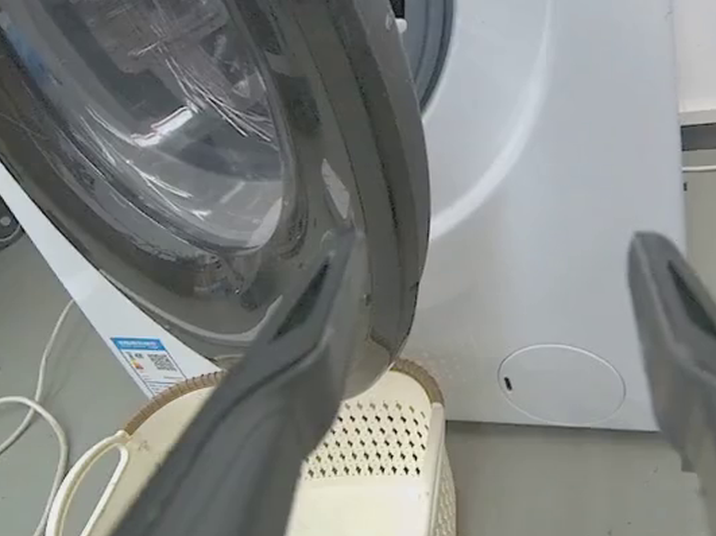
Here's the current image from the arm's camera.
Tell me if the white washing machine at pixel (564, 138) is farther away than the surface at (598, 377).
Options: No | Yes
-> No
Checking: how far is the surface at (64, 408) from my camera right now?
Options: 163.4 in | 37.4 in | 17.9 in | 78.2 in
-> 37.4 in
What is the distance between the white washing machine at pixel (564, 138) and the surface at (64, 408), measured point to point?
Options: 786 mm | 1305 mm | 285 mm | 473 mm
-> 786 mm
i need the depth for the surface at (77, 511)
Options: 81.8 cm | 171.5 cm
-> 81.8 cm
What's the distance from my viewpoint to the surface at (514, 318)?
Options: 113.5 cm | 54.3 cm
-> 54.3 cm
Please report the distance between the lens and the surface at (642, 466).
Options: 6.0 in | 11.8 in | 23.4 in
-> 23.4 in
